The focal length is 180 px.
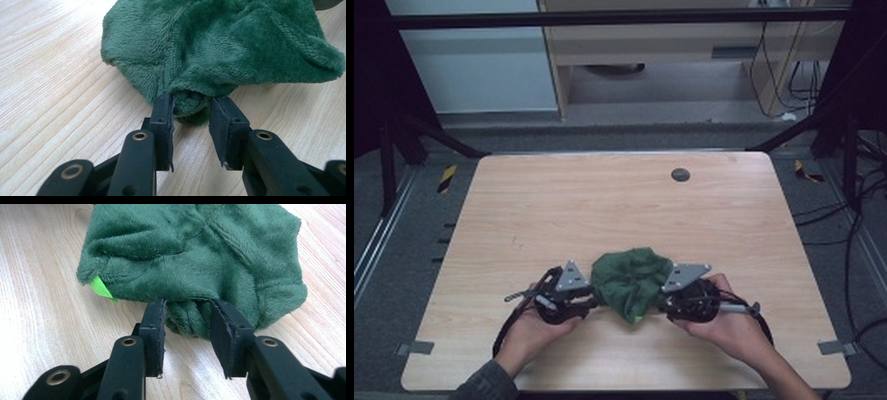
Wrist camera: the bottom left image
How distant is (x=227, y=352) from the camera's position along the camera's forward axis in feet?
0.251

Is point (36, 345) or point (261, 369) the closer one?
point (261, 369)

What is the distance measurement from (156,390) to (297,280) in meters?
0.118

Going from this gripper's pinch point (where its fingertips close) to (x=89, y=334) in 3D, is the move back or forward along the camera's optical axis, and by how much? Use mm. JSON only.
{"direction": "forward", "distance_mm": 24}

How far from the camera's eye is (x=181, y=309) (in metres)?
0.102

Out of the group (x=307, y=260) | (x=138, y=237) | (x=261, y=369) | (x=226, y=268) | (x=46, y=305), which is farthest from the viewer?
(x=307, y=260)

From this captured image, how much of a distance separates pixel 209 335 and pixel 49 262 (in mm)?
153

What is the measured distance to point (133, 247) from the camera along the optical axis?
0.318 feet

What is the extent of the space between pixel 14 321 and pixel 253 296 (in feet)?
0.577

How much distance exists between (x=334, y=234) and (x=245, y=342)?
0.235 meters

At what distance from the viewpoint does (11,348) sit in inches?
5.00

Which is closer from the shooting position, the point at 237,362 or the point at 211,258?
the point at 237,362

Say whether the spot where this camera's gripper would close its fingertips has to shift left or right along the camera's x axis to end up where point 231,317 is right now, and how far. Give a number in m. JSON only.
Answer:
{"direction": "right", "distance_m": 0.017}

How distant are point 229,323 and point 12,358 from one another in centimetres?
14.9

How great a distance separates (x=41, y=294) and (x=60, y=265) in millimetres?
30

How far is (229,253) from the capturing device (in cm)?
12.5

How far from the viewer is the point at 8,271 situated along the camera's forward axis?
15.1 centimetres

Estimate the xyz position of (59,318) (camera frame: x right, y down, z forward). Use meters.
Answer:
(-0.090, 0.013, 0.139)

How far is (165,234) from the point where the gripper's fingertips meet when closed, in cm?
5.4

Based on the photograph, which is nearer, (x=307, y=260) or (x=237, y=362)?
(x=237, y=362)

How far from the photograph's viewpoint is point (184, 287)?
0.095m

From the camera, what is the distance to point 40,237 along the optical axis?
168 mm

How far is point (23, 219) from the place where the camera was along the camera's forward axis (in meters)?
0.174

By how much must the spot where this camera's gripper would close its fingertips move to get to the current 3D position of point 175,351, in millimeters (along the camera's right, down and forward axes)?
(-6, 32, 25)

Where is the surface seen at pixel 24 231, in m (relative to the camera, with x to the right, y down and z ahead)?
(-0.142, -0.068, 0.169)

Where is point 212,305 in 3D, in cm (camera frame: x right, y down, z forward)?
(2.1, 0.2, 9.5)

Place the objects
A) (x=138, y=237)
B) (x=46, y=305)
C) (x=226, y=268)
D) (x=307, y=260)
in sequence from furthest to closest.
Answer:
(x=307, y=260), (x=46, y=305), (x=226, y=268), (x=138, y=237)
